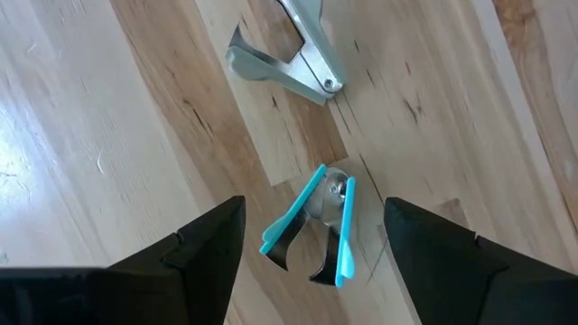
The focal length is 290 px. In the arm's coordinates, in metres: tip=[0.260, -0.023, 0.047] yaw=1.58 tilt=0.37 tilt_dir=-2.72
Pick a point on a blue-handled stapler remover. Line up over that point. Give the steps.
Blue-handled stapler remover: at (333, 200)
Where the gripper would land: (322, 203)
Error right in the picture ≈ 0.005 m
Error up in the picture ≈ 0.002 m
Picture right, in the arm's axes = (cos(yaw), sin(yaw)) = (cos(1.58), sin(1.58)) = (-0.009, 1.000)
Picture up, in the arm's axes = (-sin(yaw), cos(yaw)) = (-1.000, -0.009)
Move = error right × picture right + error up × picture up = 0.005 × (-0.009, 1.000) + 0.002 × (-1.000, -0.009) = (-0.002, 0.005) m
New position = tip + move = (0.260, -0.023) + (-0.002, 0.005) = (0.258, -0.018) m
Length of the move = √((-0.002)² + 0.005²) = 0.005 m
Lined up to begin with (within 0.02 m)? 0.005 < 0.02, so yes
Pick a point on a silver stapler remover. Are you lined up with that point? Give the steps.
Silver stapler remover: at (311, 69)
Where the gripper would land: (322, 203)
Error right in the picture ≈ -0.005 m
Error up in the picture ≈ 0.064 m
Picture right, in the arm's axes = (cos(yaw), sin(yaw)) = (cos(1.58), sin(1.58)) = (-0.009, 1.000)
Picture up, in the arm's axes = (-sin(yaw), cos(yaw)) = (-1.000, -0.009)
Move = error right × picture right + error up × picture up = -0.005 × (-0.009, 1.000) + 0.064 × (-1.000, -0.009) = (-0.064, -0.006) m
New position = tip + move = (0.260, -0.023) + (-0.064, -0.006) = (0.196, -0.029) m
Length of the move = √((-0.064)² + (-0.006)²) = 0.064 m
Lined up (within 0.02 m)? 0.064 ≥ 0.02, so no
